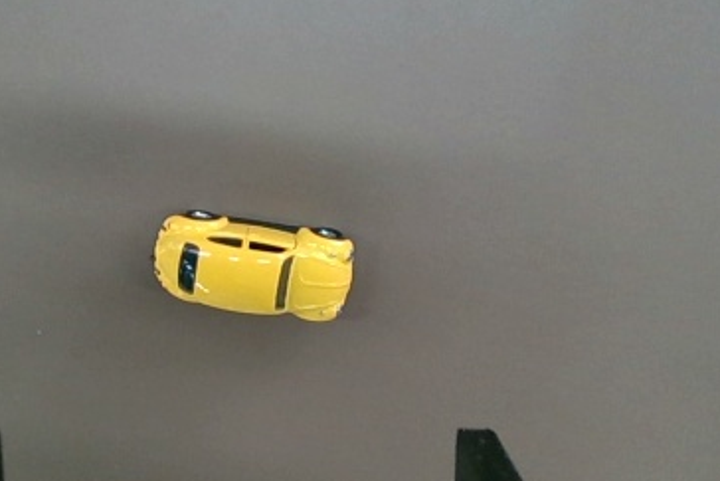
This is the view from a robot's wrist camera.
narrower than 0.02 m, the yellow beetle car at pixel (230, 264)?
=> No.
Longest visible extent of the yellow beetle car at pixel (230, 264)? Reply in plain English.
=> Somewhere around 0.103 m.
